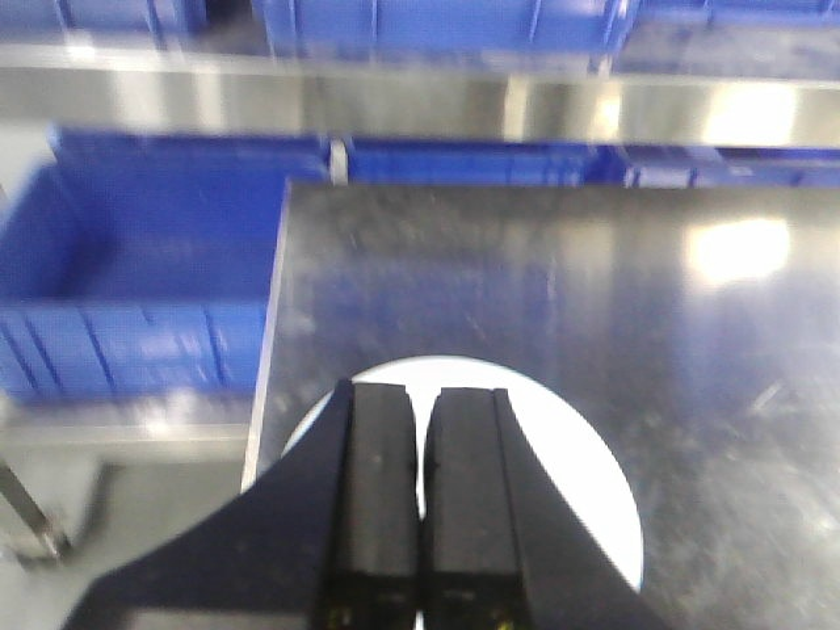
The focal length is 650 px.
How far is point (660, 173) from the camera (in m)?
0.88
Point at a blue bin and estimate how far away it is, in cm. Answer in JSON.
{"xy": [593, 26], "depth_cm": 55.4}
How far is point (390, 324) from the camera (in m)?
0.45
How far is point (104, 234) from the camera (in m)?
1.12
